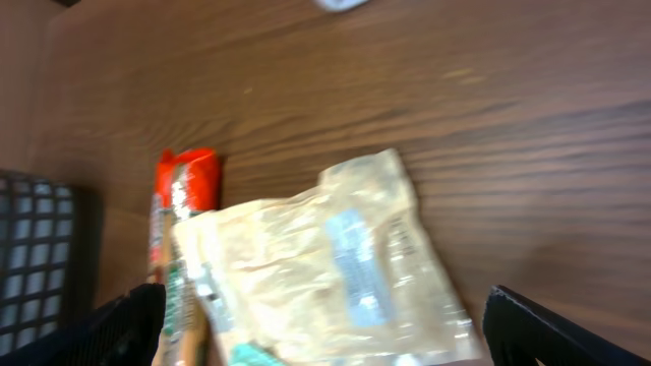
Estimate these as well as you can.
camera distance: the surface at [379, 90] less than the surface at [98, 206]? Yes
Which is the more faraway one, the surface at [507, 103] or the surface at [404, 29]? The surface at [404, 29] sits farther back.
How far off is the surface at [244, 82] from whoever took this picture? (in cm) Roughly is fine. 35 centimeters or so.
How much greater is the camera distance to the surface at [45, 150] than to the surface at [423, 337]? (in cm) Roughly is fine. Close to 44 centimeters.
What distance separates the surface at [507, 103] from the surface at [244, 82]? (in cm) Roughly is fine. I'd say 25 centimeters.
